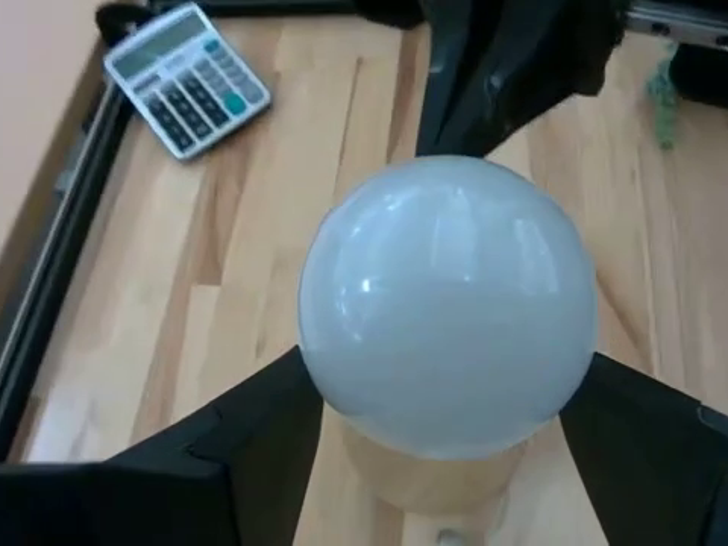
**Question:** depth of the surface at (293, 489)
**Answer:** about 8 centimetres

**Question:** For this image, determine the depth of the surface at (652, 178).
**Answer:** about 43 centimetres

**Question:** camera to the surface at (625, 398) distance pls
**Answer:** about 7 centimetres

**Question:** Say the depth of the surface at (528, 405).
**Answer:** about 8 centimetres

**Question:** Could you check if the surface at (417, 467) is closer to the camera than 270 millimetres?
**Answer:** no

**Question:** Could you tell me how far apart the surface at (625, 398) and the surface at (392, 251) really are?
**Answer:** about 4 centimetres

